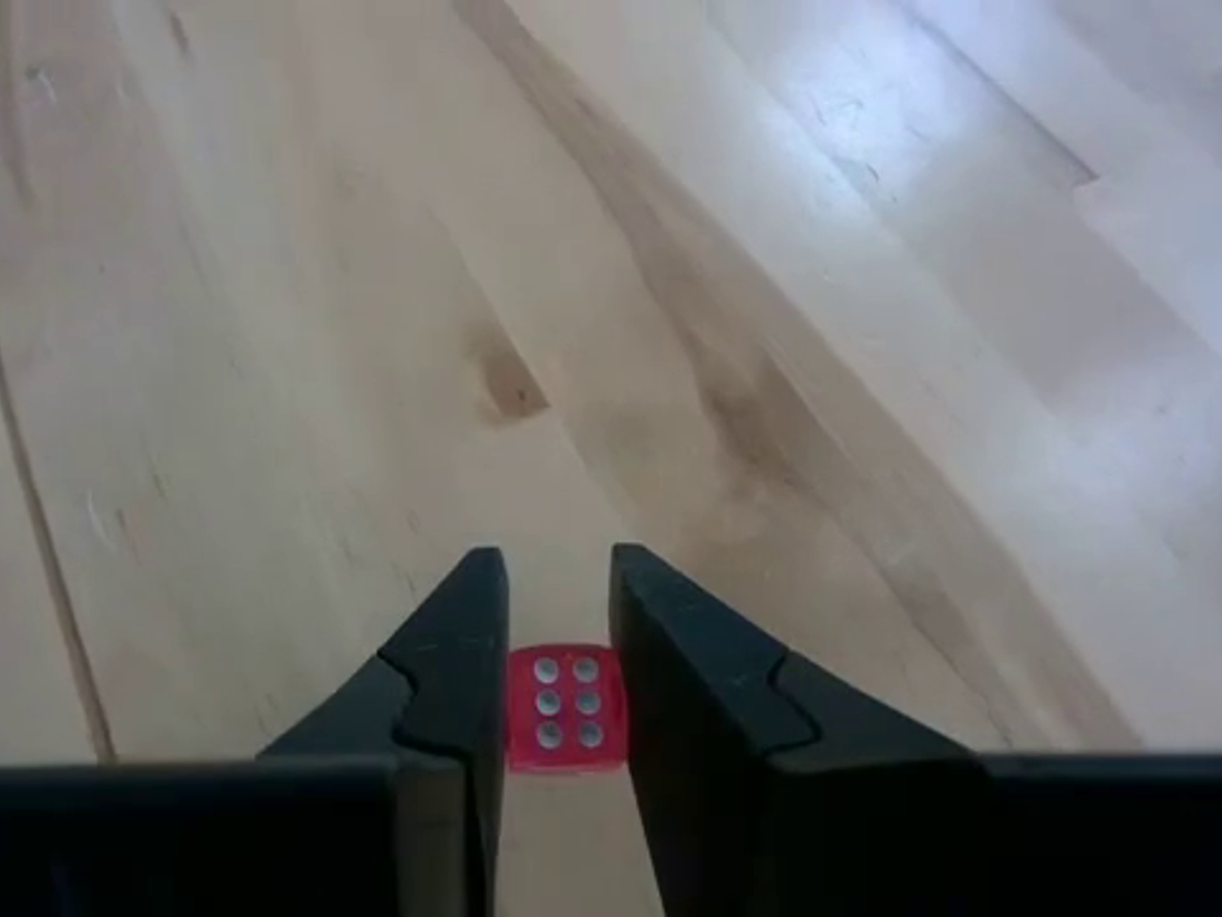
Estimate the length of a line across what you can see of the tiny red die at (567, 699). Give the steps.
Real size ≈ 1.4 cm
Opposite edges: (567, 645), (567, 770)
Size in pixels = 770 - 645 = 125 px
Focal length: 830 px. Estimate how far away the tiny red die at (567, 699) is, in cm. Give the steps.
Distance = focal length * real size / size in pixels = 830 * 1.4 / 125 = 9.3 cm
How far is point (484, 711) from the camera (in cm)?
7.0
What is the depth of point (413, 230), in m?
0.167
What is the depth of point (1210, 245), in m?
0.182
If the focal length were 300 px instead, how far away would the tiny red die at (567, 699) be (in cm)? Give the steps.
Distance = focal length * real size / size in pixels = 300 * 1.4 / 125 = 3.4 cm
